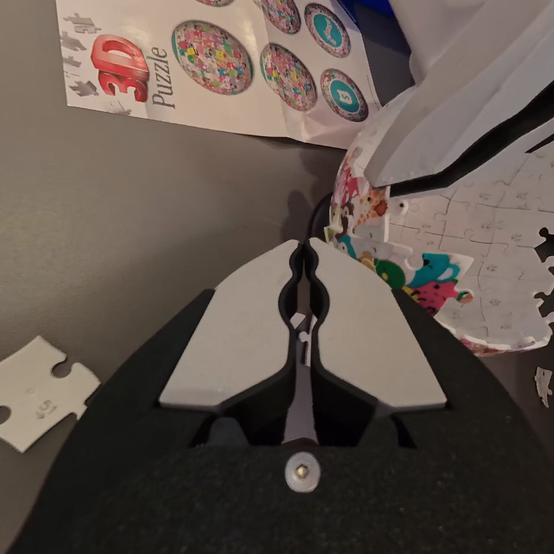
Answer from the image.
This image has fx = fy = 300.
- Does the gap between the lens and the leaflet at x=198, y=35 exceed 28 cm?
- no
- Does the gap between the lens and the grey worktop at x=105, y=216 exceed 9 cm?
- yes
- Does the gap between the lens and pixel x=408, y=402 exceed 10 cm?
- no
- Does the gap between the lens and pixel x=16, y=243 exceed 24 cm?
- no
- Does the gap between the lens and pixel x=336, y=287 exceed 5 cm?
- yes
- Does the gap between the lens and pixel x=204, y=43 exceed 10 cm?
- yes
